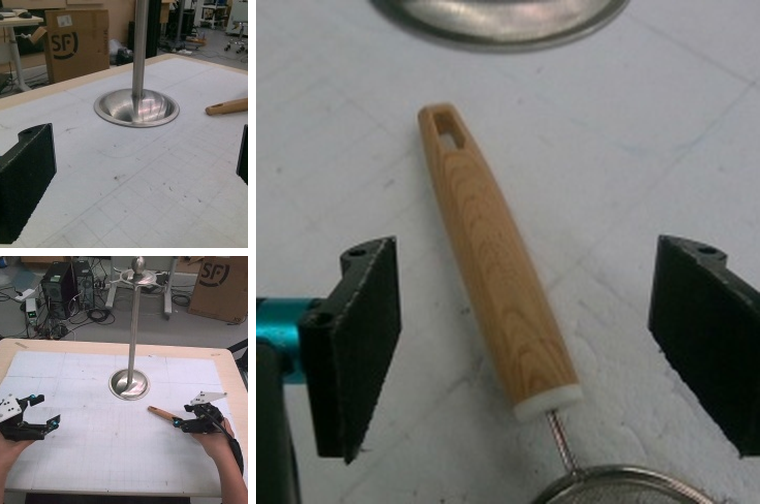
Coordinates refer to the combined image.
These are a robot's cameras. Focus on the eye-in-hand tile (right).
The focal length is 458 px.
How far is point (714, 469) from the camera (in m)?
0.13
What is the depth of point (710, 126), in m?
0.19
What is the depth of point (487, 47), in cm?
20.8
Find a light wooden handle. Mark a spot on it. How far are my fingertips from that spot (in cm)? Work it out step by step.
Where the fingertips would meet: at (514, 278), depth ≈ 11.2 cm
Light wooden handle: at (496, 273), depth ≈ 13.3 cm
Forward = object depth - fingertip depth = 13.3 - 11.2 = 2.1 cm
Right of the fingertips ≈ -0.3 cm
Down from the fingertips ≈ 0.0 cm
Distance = sqrt(forward^2 + right^2 + down^2) = sqrt(2.1^2 + (-0.3)^2 + 0.0^2) = 2.1 cm
